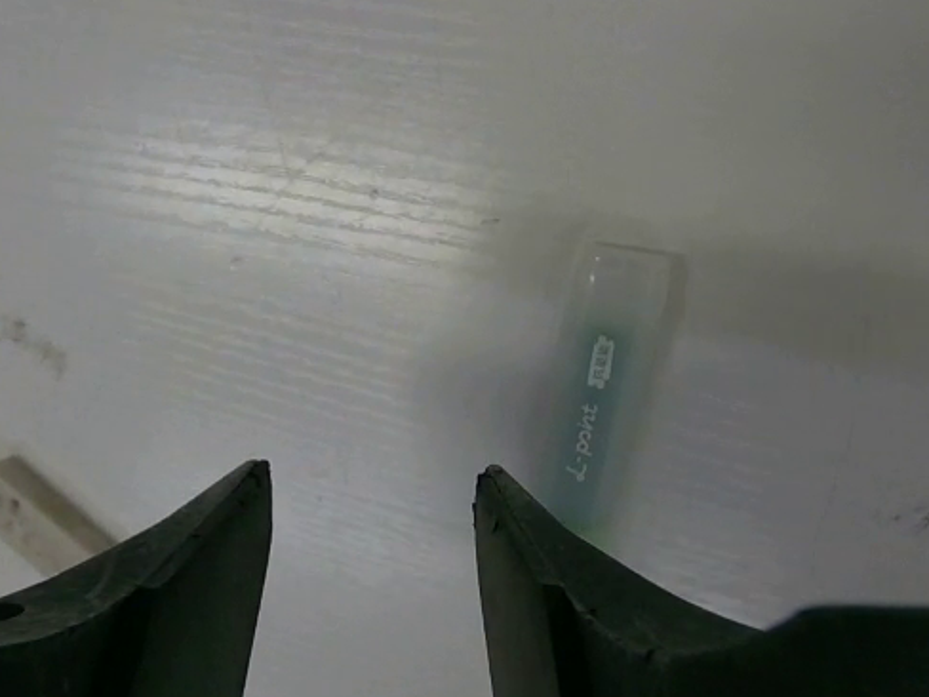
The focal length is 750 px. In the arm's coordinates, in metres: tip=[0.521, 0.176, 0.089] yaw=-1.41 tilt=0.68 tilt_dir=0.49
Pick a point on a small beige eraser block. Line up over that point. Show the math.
Small beige eraser block: at (16, 503)
Going straight down, the gripper lands at: (439, 401)
Error right in the image ≈ -0.141 m
Error up in the image ≈ -0.042 m
Image right, in the arm's axes = (cos(yaw), sin(yaw)) = (cos(-1.41), sin(-1.41)) = (0.160, -0.987)
Image up, in the arm's axes = (-sin(yaw), cos(yaw)) = (0.987, 0.160)
Move = error right × image right + error up × image up = -0.141 × (0.160, -0.987) + (-0.042) × (0.987, 0.160) = (-0.064, 0.132) m
New position = tip + move = (0.521, 0.176) + (-0.064, 0.132) = (0.457, 0.308) m
Distance to move = √((-0.064)² + 0.132²) = 0.147 m
Lined up already (within 0.02 m)? 0.147 ≥ 0.02, so no
